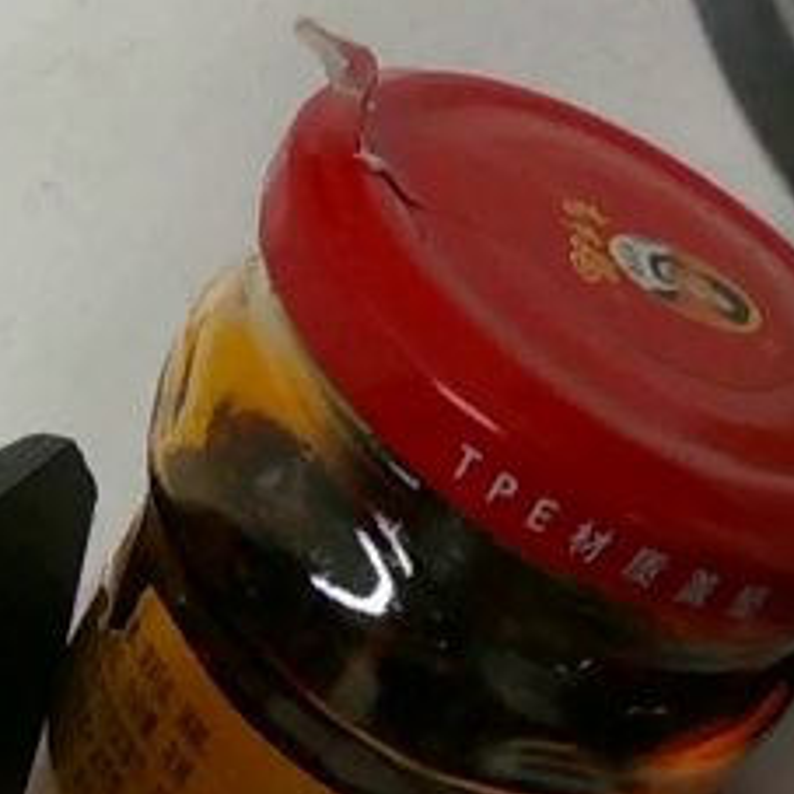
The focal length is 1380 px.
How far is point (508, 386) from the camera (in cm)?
9.1
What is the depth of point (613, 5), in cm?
19.1
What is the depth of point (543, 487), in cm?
8.9
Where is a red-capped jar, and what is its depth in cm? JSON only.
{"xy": [533, 456], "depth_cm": 8.9}
